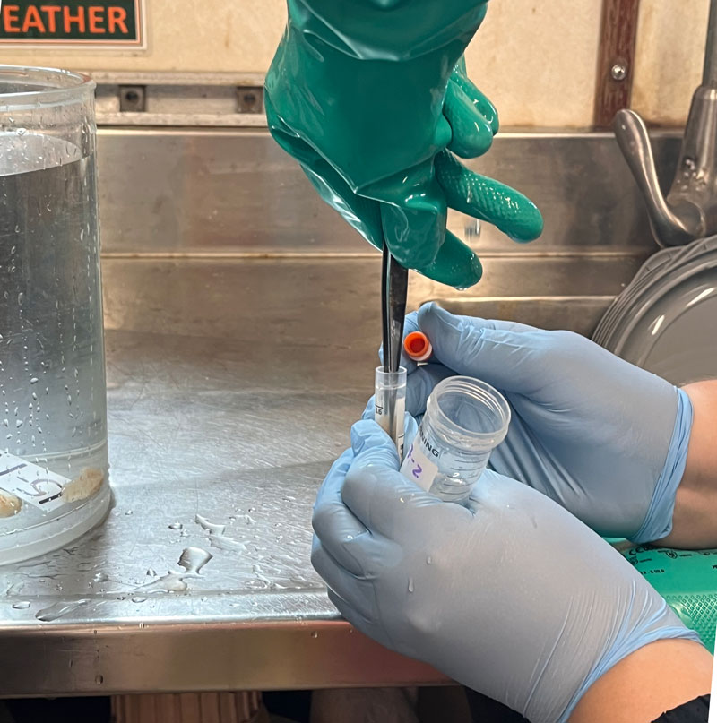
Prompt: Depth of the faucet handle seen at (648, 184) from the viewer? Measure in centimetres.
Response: 101.6 centimetres.

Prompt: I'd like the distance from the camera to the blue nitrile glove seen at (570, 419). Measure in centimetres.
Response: Somewhere near 77.1 centimetres.

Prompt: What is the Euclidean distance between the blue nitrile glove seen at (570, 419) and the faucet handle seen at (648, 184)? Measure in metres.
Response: My estimate is 0.308 metres.

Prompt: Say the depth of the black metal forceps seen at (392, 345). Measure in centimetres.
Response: Estimated at 69.8 centimetres.

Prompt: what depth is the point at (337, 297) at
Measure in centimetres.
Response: Maybe 108.5 centimetres.

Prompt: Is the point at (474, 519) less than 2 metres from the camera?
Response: yes

